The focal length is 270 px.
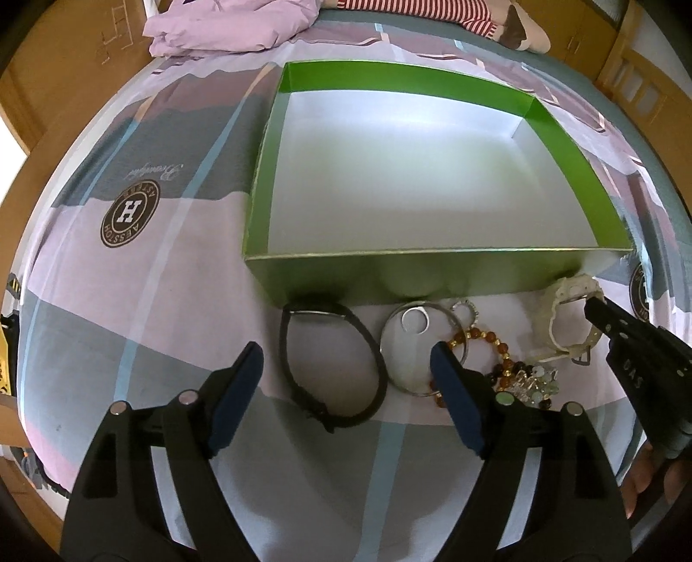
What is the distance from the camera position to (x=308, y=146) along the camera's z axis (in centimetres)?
22.6

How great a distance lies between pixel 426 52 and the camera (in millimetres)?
352

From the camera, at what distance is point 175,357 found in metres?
0.149

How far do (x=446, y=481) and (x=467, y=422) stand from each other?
0.342 ft

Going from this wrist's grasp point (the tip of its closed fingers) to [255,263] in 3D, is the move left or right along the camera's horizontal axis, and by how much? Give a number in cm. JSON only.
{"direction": "left", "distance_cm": 3.7}

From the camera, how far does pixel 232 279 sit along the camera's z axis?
172 mm

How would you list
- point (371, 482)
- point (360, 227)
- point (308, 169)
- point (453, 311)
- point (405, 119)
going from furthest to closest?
point (405, 119) > point (308, 169) > point (360, 227) > point (453, 311) > point (371, 482)

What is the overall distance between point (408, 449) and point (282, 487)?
81 millimetres

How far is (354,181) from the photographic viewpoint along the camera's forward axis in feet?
0.690

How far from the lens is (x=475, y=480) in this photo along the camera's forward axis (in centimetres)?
12.2

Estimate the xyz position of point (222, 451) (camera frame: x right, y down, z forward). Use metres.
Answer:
(-0.078, 0.111, 0.127)

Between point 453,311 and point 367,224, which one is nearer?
point 453,311

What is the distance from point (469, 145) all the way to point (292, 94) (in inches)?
7.51

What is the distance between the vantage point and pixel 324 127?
239mm

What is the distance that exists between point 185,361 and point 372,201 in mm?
181

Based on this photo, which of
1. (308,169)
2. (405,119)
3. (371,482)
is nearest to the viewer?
(371,482)

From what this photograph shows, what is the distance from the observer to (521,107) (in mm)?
211

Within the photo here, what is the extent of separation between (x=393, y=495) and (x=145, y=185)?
344 millimetres

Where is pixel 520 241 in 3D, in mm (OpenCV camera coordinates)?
(152, -29, 195)

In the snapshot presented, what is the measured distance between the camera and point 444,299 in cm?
17.4

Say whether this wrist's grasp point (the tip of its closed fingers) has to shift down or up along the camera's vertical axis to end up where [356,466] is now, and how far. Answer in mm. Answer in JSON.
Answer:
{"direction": "down", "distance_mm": 80}

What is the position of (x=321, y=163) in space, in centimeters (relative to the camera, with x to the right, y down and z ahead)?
(-2.1, -9.7, 21.7)

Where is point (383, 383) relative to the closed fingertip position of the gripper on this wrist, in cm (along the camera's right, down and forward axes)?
(2.2, 2.9, 1.6)

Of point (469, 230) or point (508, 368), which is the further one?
point (469, 230)

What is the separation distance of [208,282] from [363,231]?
4.65 inches

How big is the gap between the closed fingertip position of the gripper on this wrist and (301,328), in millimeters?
43
